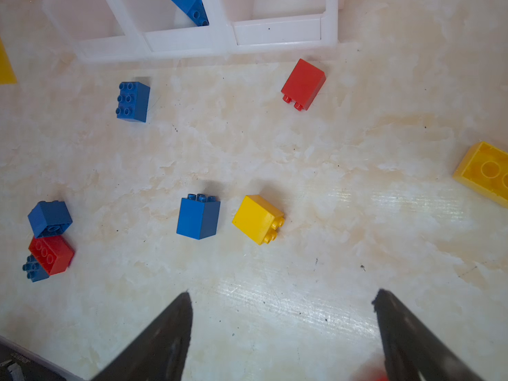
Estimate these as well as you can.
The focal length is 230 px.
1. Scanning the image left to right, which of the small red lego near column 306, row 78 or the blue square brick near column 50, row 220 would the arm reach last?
the small red lego
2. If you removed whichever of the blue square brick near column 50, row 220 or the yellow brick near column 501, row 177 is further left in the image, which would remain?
the yellow brick
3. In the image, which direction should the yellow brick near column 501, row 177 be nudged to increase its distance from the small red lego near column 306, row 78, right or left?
right
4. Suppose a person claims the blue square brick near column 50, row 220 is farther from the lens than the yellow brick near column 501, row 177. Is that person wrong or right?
right
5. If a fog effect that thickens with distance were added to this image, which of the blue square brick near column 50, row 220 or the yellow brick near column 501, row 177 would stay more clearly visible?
the yellow brick
